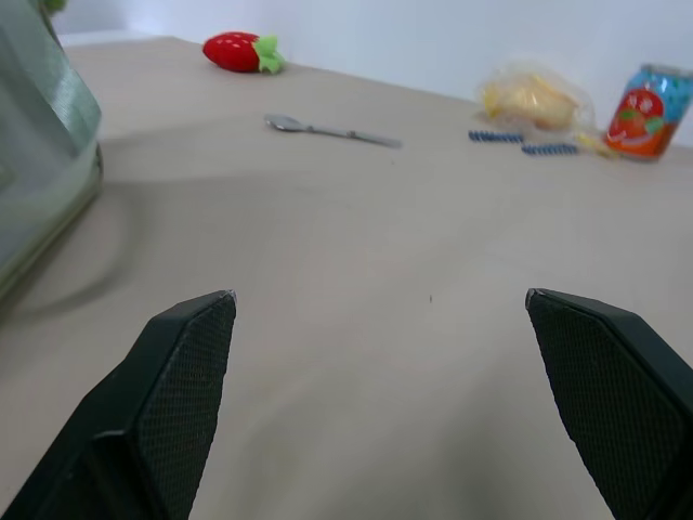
Input: Estimate the camera's range to pixel <551, 129>.
Output: 50.3cm
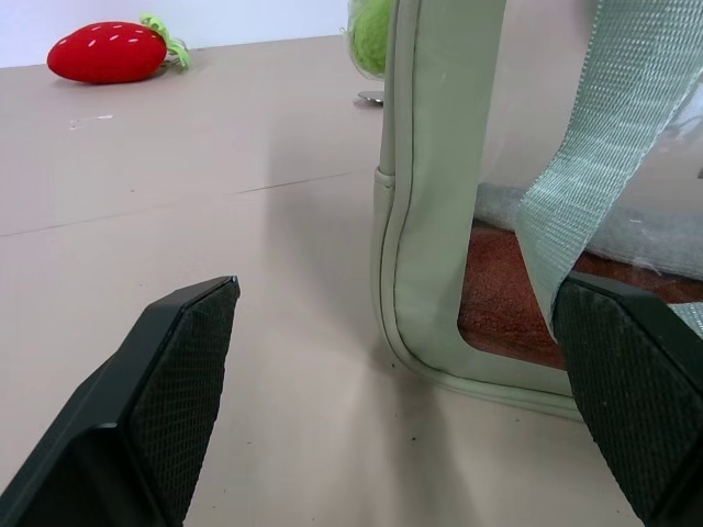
Input: Estimate the camera's range to pixel <483, 408>.
Output: 14.0cm
